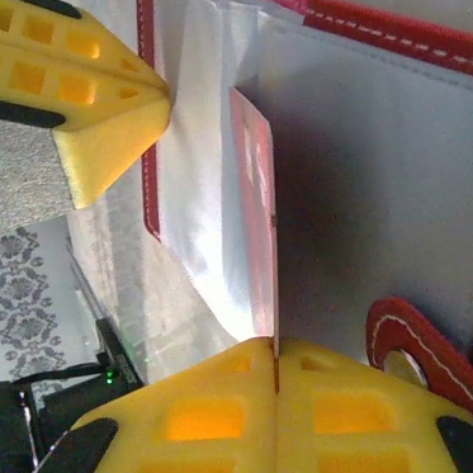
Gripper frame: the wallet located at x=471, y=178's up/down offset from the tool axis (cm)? up by 4.2
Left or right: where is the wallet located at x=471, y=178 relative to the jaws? right
